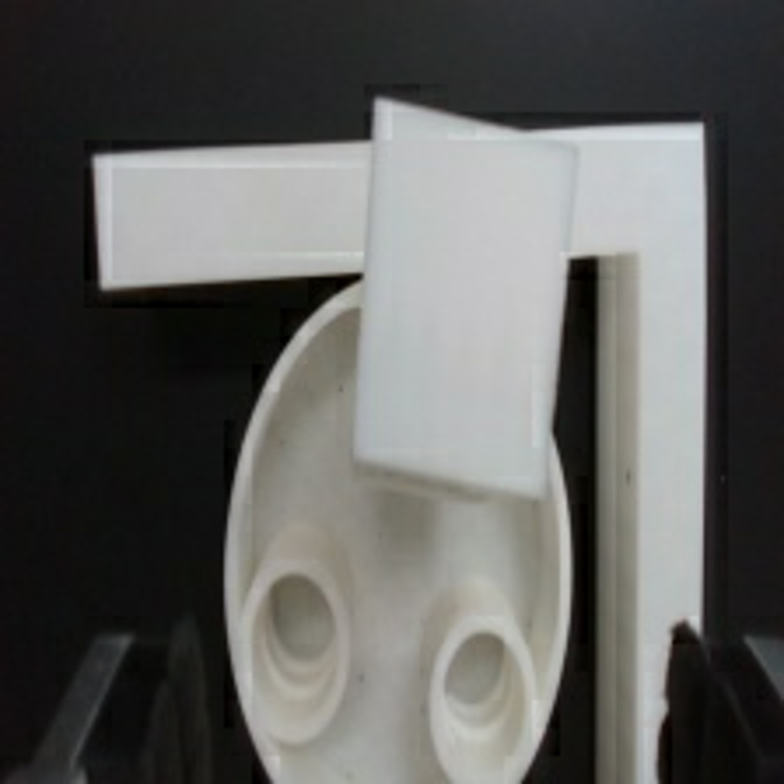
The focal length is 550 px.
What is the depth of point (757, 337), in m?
0.192
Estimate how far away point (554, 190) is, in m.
0.096
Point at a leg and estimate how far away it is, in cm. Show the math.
Location: (463, 299)
Edge pixels: (365, 290), (560, 308)
Size in pixels = √((560 − 365)² + (308 − 290)²) = 196 px
Real size ≈ 3.4 cm
Distance = focal length × real size ÷ size in pixels = 550 × 3.4 ÷ 196 = 9.5 cm
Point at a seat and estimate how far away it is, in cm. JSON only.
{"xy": [631, 211], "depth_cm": 15.7}
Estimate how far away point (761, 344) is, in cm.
19.2
